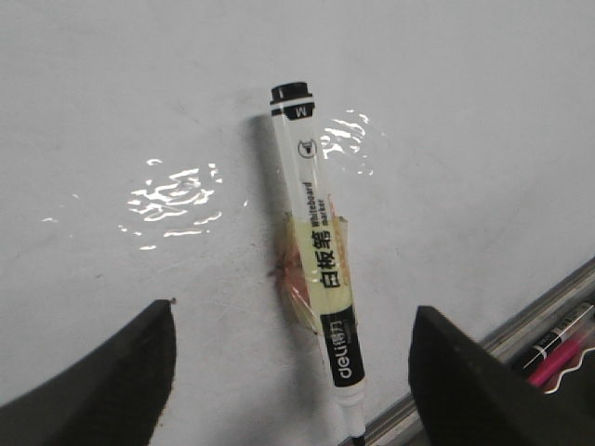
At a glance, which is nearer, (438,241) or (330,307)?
(330,307)

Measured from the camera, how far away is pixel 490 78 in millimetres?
234

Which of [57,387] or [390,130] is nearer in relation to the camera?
[57,387]

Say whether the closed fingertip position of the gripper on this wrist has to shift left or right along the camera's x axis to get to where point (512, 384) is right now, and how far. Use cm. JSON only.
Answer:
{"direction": "right", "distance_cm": 3.7}

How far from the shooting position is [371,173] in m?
0.201

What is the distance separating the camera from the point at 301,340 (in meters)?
0.190

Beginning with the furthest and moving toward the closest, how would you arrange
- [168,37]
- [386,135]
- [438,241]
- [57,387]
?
[438,241]
[386,135]
[168,37]
[57,387]

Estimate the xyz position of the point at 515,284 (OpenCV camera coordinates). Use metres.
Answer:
(0.123, 0.045, 0.261)

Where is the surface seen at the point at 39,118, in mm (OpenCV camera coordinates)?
(-78, -26, 139)

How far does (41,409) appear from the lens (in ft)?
0.224

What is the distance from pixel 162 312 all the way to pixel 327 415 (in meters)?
0.126

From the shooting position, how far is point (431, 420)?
0.333ft

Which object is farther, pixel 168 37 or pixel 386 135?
pixel 386 135

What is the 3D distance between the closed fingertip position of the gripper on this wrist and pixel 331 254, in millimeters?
49

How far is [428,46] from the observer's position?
8.32 inches

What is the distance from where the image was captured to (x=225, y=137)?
16.7 centimetres

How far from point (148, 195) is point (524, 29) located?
21.0cm

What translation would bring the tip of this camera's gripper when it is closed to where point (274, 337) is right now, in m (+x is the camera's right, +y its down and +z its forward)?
(-0.009, 0.020, 0.067)

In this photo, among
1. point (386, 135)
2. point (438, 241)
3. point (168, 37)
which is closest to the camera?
point (168, 37)

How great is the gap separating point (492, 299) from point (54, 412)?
0.232 meters

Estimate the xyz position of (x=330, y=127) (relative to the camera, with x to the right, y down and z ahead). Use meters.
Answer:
(0.013, -0.032, 0.189)

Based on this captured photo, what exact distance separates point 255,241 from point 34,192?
75 mm

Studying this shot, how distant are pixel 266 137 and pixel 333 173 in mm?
34

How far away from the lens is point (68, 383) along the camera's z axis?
76mm

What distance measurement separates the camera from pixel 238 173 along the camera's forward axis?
0.559 ft

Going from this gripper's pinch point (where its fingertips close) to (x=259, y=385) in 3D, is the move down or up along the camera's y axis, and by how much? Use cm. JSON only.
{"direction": "down", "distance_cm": 3.9}
